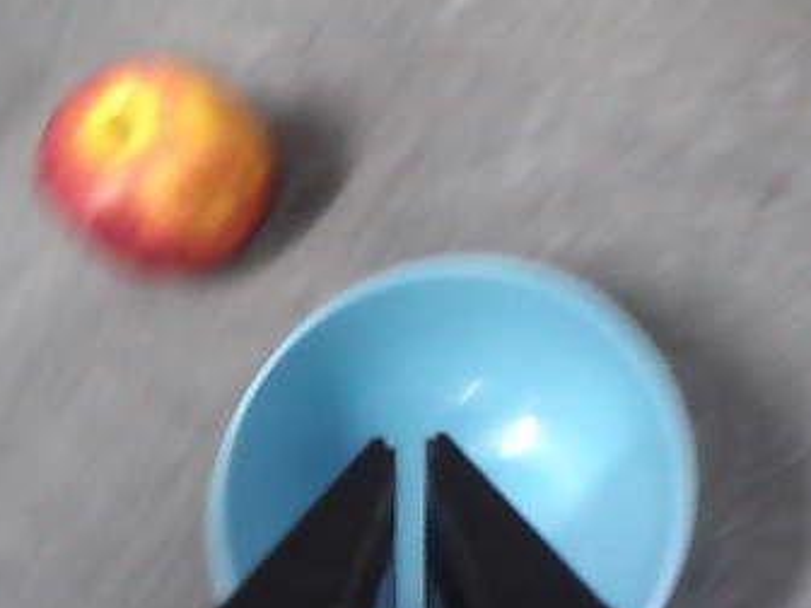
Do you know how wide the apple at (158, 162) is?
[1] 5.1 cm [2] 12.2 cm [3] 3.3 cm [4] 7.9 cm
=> 4
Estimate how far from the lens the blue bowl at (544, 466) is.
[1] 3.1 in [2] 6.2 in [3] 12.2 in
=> 3
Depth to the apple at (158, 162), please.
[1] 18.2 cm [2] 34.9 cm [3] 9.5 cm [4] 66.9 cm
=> 2
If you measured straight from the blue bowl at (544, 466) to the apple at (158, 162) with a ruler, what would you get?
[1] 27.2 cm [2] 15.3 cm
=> 2
